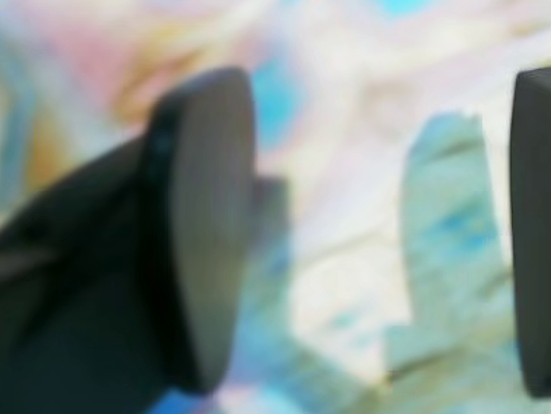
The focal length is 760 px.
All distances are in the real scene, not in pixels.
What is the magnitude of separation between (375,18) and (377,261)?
0.162ft

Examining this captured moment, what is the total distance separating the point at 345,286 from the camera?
15.4 centimetres

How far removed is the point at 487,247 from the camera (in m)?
0.153

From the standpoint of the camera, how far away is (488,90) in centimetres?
15.2

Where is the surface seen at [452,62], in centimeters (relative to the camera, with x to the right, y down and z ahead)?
(3.7, -3.0, 15.2)

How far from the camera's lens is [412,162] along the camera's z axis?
0.153m

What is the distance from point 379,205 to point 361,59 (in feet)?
0.098

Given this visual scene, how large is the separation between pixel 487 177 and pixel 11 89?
0.095 metres

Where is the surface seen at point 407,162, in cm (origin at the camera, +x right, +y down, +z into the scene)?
(2.7, -0.9, 15.3)

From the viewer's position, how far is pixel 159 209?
8.9 centimetres

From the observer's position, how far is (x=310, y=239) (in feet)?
0.507

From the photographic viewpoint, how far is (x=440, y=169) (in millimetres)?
153

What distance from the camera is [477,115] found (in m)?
0.152

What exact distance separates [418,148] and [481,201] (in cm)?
1.7

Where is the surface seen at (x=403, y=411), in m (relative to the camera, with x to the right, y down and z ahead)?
(0.026, 0.041, 0.154)

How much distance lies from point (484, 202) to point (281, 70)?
0.049 meters

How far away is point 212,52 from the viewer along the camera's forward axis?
0.154m
